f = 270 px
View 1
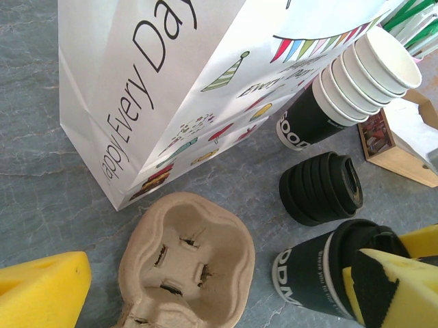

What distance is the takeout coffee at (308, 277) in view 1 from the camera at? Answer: Around 24.4 centimetres.
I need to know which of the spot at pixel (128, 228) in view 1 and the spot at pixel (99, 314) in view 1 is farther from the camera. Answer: The spot at pixel (128, 228) in view 1, it's more distant.
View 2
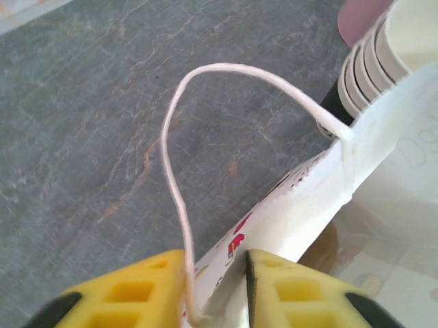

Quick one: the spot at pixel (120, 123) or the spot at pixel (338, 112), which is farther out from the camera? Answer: The spot at pixel (120, 123) sits farther back.
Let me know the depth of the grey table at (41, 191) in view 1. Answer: Somewhere near 24.6 centimetres.
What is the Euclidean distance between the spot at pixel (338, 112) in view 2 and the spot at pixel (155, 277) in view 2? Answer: ~27.6 centimetres
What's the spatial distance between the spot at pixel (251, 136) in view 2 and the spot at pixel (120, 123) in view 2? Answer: 17.9 centimetres
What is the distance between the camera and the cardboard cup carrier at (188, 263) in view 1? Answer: Somewhere near 25.5 centimetres.
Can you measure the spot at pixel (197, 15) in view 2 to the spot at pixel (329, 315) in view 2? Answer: They're about 42.7 centimetres apart.
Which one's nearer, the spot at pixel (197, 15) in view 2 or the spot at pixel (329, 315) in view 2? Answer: Going with the spot at pixel (329, 315) in view 2.
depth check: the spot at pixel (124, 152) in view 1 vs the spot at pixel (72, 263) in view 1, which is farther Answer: The spot at pixel (124, 152) in view 1 is more distant.
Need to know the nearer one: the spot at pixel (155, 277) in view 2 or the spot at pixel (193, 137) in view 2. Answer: The spot at pixel (155, 277) in view 2.
